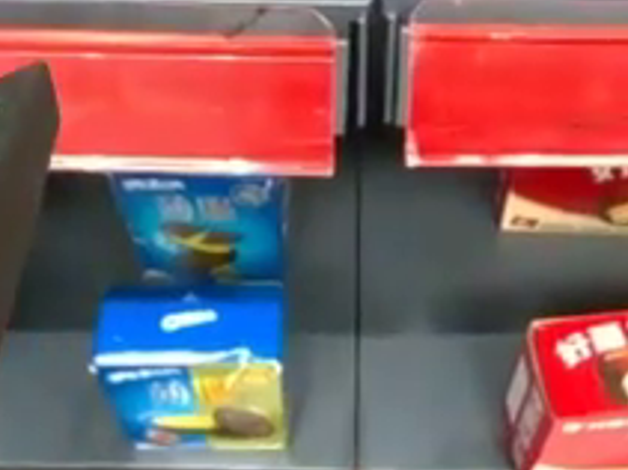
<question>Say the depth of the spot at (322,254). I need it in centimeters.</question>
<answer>~67.8 centimeters.</answer>
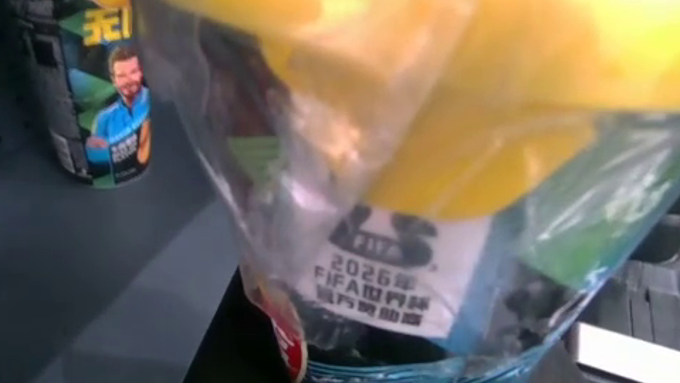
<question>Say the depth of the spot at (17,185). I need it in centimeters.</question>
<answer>~34.1 centimeters.</answer>
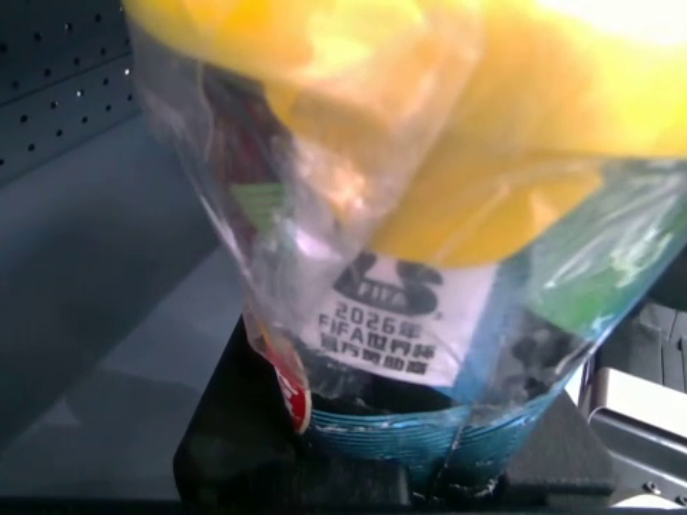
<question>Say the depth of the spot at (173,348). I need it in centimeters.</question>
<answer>~28.2 centimeters.</answer>
